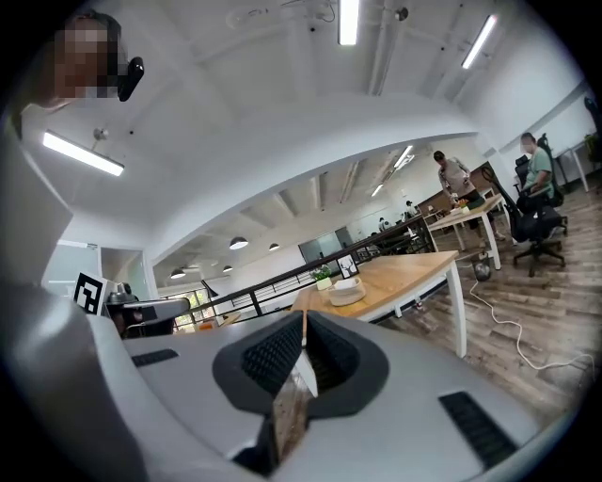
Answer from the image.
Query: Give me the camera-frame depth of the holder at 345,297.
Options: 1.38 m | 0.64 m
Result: 0.64 m
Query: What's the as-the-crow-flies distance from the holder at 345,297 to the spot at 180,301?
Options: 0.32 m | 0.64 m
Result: 0.64 m
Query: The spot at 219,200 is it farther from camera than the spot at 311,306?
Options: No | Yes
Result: Yes
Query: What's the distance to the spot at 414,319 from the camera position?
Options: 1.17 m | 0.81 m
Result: 1.17 m
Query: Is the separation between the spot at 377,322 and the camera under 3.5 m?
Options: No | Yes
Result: Yes
